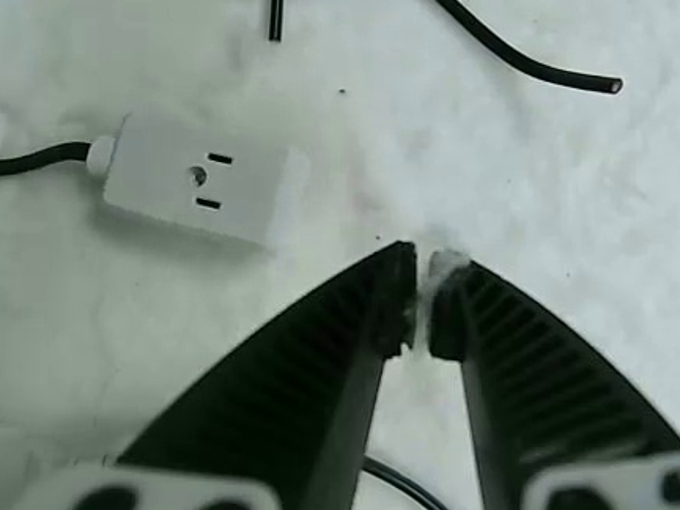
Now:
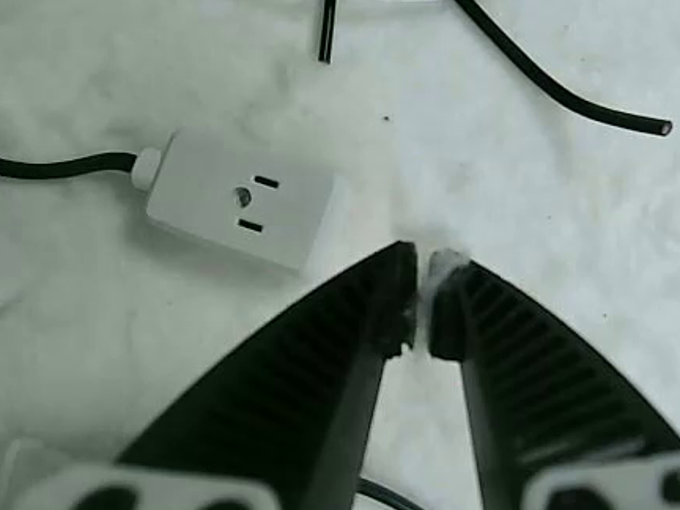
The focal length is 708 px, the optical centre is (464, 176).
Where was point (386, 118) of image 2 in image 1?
[342, 91]
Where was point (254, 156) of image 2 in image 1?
[207, 135]
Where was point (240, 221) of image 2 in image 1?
[197, 199]
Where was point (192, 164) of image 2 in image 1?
[145, 147]
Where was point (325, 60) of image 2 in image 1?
[275, 38]
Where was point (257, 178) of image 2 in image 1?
[210, 156]
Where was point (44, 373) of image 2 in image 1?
[17, 362]
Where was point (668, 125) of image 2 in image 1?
[618, 83]
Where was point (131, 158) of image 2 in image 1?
[86, 146]
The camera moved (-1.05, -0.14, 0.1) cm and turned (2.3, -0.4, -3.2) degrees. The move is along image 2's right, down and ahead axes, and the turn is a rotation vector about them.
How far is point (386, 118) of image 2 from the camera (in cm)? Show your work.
In image 1: (342, 91)
Lens distortion: small
Corrected for the turn = (342, 91) rotated by (-2.3, 0.4, 3.2) degrees = (352, 113)
Parallax in x = 352 - 386 = -34 px
Pixels from centre = 352 - 464 = -112 px
Depth = (focal length · move right - pixels from centre · move ahead) / parallax = (708 · (-1.05) - (-112) · 0.1) / (-34) = (-743.4 - (-11.2)) / (-34) = -732.2 / (-34) = 21.5 cm
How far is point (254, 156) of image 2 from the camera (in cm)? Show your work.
In image 1: (207, 135)
Lens distortion: small
Corrected for the turn = (207, 135) rotated by (-2.3, 0.4, 3.2) degrees = (215, 149)
Parallax in x = 215 - 254 = -39 px
Pixels from centre = 215 - 464 = -249 px
Depth = (focal length · move right - pixels from centre · move ahead) / parallax = (708 · (-1.05) - (-249) · 0.1) / (-39) = (-743.4 - (-24.9)) / (-39) = -718.5 / (-39) = 18.4 cm
